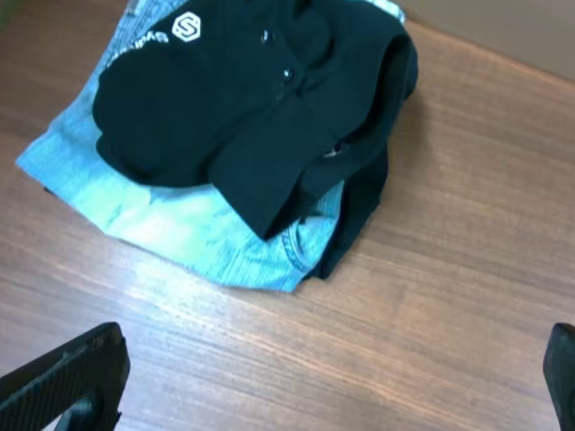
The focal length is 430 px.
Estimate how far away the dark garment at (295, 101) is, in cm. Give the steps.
True size: about 20.3 cm
Edge pixels: (154, 38), (384, 141)
Size in pixels = sqrt((384 - 154)^2 + (141 - 38)^2) = 252 px
Distance from the camera = focal length * true size / size in pixels = 430 * 20.3 / 252 = 34.6 cm
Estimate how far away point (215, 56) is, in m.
0.350
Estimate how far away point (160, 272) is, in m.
0.380
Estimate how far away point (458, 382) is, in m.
0.378
